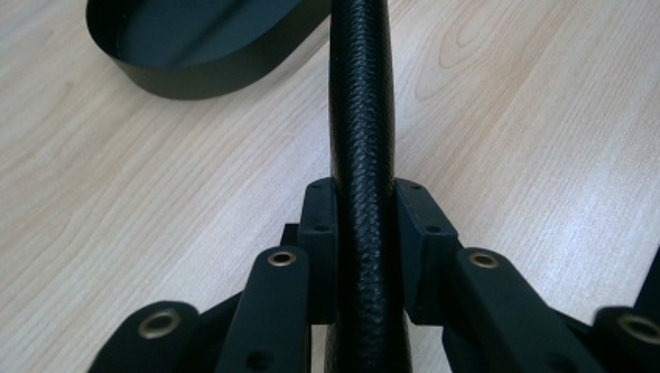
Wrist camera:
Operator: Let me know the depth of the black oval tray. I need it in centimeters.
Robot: Approximately 25.0 cm.
